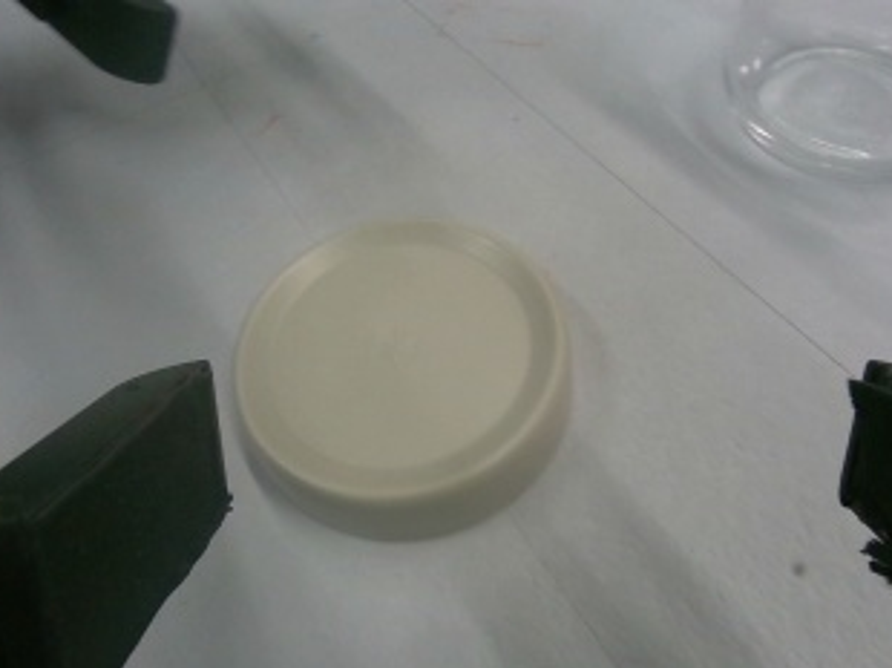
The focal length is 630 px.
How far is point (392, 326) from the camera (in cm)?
15.4
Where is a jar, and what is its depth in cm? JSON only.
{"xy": [858, 93], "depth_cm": 21.7}
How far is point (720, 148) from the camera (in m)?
0.21
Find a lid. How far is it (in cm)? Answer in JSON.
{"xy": [398, 369], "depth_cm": 14.7}
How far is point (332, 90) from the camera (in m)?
0.24
